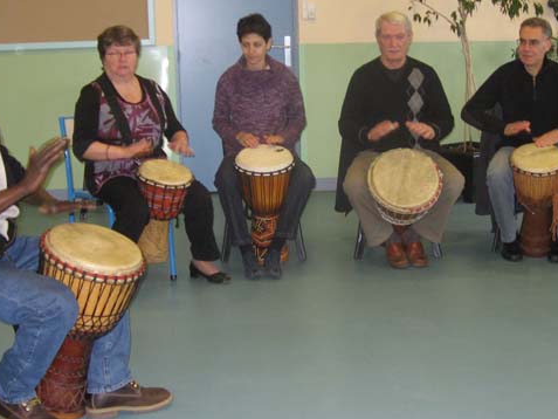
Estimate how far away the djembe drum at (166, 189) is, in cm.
393.4
